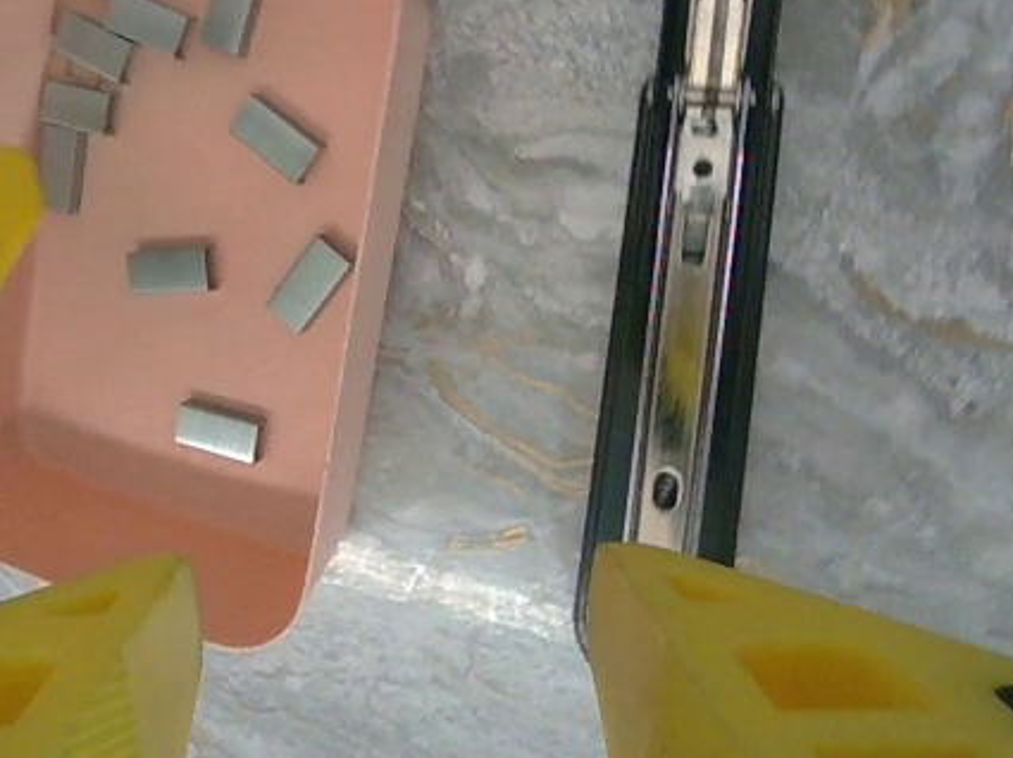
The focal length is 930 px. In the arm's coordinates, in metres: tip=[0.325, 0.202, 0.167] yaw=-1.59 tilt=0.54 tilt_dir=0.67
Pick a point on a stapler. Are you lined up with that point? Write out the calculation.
Stapler: pixel (711, 148)
Going straight down, the gripper lands at: (597, 370)
Error right in the picture ≈ 0.027 m
Error up in the picture ≈ 0.051 m
Picture right, in the arm's axes = (cos(yaw), sin(yaw)) = (cos(-1.59), sin(-1.59)) = (-0.019, -1.000)
Picture up, in the arm's axes = (-sin(yaw), cos(yaw)) = (1.000, -0.019)
Move = error right × picture right + error up × picture up = 0.027 × (-0.019, -1.000) + 0.051 × (1.000, -0.019) = (0.050, -0.028) m
Target = tip + move = (0.325, 0.202) + (0.050, -0.028) = (0.375, 0.174) m
Distance to move = √(0.050² + (-0.028)²) = 0.057 m
Lined up (within 0.02 m)? 0.057 ≥ 0.02, so no
